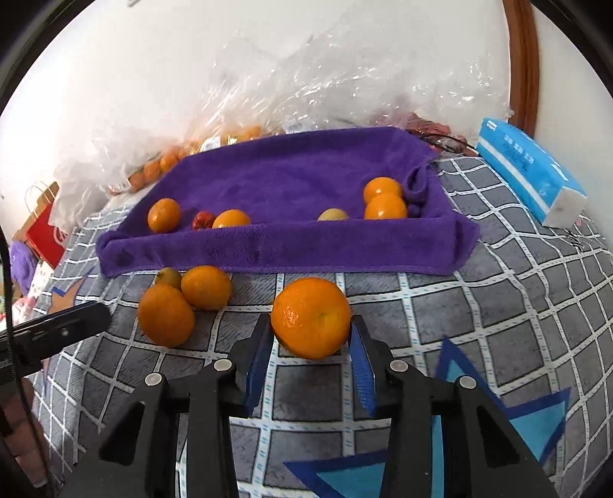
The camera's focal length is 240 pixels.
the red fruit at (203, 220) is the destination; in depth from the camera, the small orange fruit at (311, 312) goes farther
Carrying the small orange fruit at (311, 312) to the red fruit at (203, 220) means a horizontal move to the left in the frame.
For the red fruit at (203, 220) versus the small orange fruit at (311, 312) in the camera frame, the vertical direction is up.
